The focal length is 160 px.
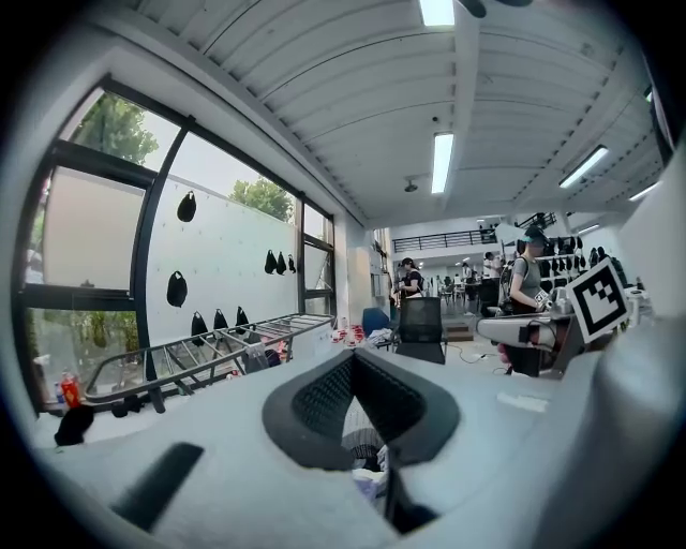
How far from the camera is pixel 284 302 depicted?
1.901 metres

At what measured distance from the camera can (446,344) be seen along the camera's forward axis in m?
1.292

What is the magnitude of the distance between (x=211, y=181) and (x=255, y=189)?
525mm

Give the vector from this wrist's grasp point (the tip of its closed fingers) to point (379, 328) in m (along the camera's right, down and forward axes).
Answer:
(0.430, 0.760, 2.059)

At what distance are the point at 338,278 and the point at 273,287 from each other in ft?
4.411

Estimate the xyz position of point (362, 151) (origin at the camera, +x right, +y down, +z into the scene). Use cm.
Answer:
(18.7, -157.2, 185.5)

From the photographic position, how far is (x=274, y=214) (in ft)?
6.067

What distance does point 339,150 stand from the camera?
1.829 meters

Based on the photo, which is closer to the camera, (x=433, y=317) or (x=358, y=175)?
(x=433, y=317)

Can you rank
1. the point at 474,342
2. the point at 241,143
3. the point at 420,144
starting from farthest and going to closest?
1. the point at 474,342
2. the point at 420,144
3. the point at 241,143

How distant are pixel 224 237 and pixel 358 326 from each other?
7.237 feet

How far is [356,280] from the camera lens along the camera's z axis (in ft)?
9.135

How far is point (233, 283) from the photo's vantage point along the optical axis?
1.307 meters

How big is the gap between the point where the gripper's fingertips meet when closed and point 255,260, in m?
1.764

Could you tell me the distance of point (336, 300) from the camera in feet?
9.552

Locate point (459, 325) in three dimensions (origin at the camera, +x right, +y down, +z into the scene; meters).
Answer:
(2.390, 1.188, 3.009)

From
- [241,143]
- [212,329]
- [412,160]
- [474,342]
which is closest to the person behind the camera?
[212,329]

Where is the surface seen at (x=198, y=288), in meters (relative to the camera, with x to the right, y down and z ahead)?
(-1.190, 0.146, 1.014)

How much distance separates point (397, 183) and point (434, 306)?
212.5 cm

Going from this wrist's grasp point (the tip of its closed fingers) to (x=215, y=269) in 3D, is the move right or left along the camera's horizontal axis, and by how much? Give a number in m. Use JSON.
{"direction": "left", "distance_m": 1.147}

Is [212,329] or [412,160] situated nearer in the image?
[212,329]

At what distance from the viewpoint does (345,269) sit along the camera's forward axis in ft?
9.451

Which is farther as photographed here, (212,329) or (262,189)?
(262,189)

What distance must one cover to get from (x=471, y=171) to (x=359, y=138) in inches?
74.36

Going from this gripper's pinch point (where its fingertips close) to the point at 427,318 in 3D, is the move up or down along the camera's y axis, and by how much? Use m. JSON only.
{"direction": "down", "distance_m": 0.496}

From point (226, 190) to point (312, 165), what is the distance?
3.583ft

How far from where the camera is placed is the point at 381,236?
17.124ft
